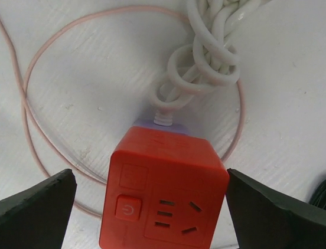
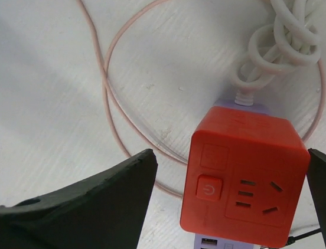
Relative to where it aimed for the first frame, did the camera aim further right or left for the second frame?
left
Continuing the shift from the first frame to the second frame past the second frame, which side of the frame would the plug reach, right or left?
right
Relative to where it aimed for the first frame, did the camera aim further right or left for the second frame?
left
